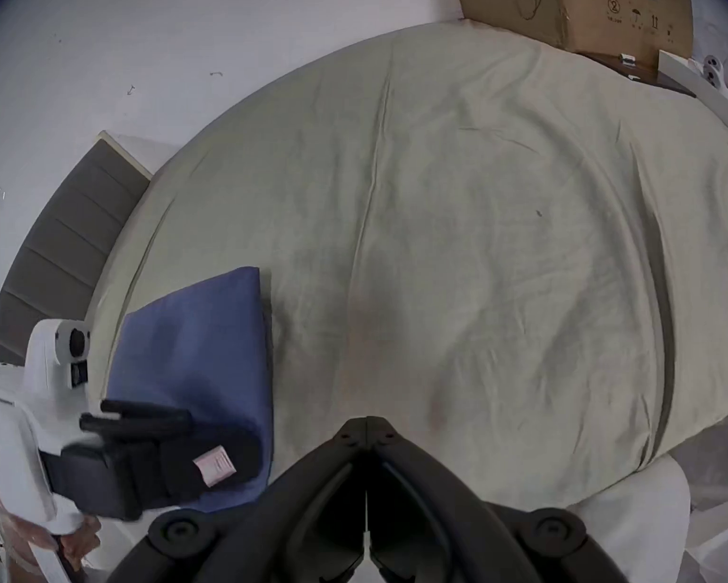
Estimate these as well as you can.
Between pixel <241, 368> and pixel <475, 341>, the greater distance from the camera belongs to pixel <241, 368>.
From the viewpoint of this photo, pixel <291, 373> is 17.7 centimeters away.
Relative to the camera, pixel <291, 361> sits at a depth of 18.1 centimeters.
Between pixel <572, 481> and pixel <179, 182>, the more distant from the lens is pixel <179, 182>.
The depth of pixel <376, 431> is 9.0 centimeters.
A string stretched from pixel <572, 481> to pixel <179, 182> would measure 84.9 centimeters.
